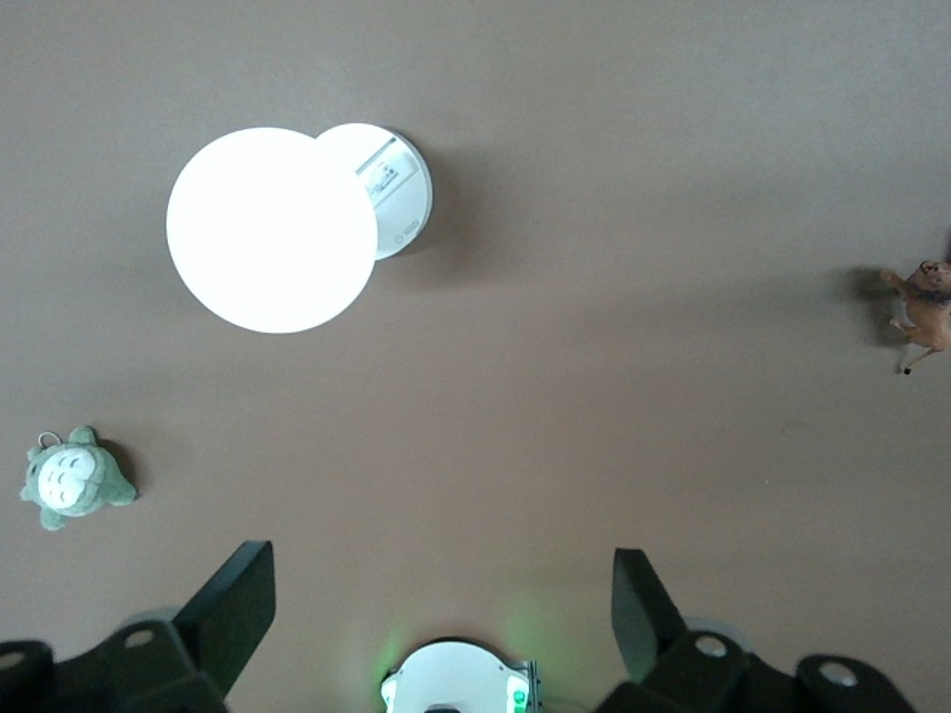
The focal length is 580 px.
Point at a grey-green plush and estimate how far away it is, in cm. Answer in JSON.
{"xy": [75, 479], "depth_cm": 59.1}
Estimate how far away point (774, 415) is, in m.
0.595
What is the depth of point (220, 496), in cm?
65.8
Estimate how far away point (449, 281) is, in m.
0.561
